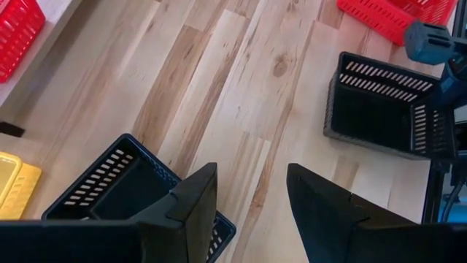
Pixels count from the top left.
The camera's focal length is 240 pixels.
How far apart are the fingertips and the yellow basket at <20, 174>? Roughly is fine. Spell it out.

two hundred sixty millimetres

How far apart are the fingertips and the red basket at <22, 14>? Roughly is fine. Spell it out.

two hundred ninety-three millimetres

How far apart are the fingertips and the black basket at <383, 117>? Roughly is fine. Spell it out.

three hundred nineteen millimetres

